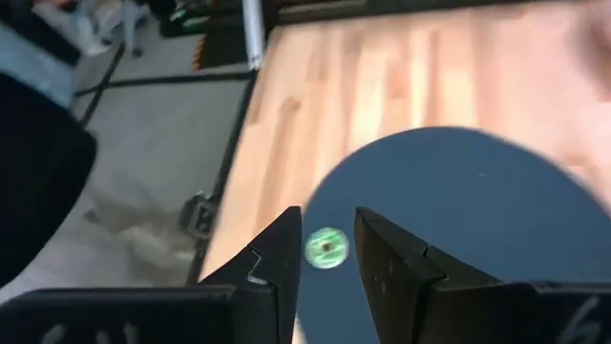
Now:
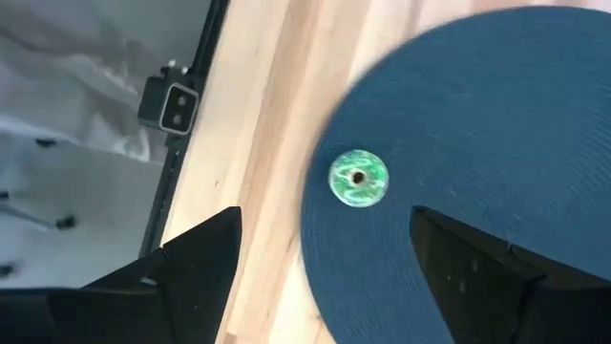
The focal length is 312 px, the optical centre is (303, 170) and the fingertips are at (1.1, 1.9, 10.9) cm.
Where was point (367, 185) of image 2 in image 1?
[332, 249]
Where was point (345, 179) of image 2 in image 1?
[314, 249]
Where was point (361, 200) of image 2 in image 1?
[329, 260]
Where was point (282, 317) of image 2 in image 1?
out of view
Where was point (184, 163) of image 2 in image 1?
[206, 259]
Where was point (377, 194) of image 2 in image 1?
[339, 255]
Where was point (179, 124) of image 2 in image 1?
[204, 229]
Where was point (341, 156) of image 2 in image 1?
[312, 234]
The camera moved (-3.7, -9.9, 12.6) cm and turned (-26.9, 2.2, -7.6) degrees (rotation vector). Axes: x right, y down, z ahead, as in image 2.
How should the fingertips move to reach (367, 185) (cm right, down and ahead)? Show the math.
Match in image 1: (332, 249)
Lens distortion: small
Without the rotation = (332, 249) rotated by (26.9, -2.2, 7.6) degrees = (319, 102)
Shift in y = 102 - 185 = -83 px
Pixels from centre = 102 - 170 = -68 px
Depth = (focal length · move down - pixels from centre · move ahead) / shift = (312 · (-9.9) - (-68) · 12.6) / (-83) = (-3088.8 - (-856.8)) / (-83) = -2232 / (-83) = 26.9 cm
Right of the camera = (x - centre x) · depth / focal length = (367 - 303) · 26.9 / 312 = 5.5 cm
Down from the camera = (y - centre y) · depth / focal length = (185 - 170) · 26.9 / 312 = 1.3 cm
Offset = (right, down, depth) - fingertips = (5.5, 1.3, 26.9) - (1.1, 1.9, 10.9) = (4.4, -0.6, 16.0) cm
Between the fingers? no
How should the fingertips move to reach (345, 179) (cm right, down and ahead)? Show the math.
Match in image 1: (314, 249)
Lens distortion: small
Without the rotation = (314, 249) rotated by (26.9, -2.2, 7.6) degrees = (301, 100)
Shift in y = 100 - 179 = -79 px
Pixels from centre = 100 - 170 = -70 px
Depth = (focal length · move down - pixels from centre · move ahead) / shift = (312 · (-9.9) - (-70) · 12.6) / (-79) = (-3088.8 - (-882)) / (-79) = -2206.8 / (-79) = 27.9 cm
Right of the camera = (x - centre x) · depth / focal length = (345 - 303) · 27.9 / 312 = 3.8 cm
Down from the camera = (y - centre y) · depth / focal length = (179 - 170) · 27.9 / 312 = 0.8 cm
Offset = (right, down, depth) - fingertips = (3.8, 0.8, 27.9) - (1.1, 1.9, 10.9) = (2.7, -1.1, 17.0) cm
Between the fingers? no
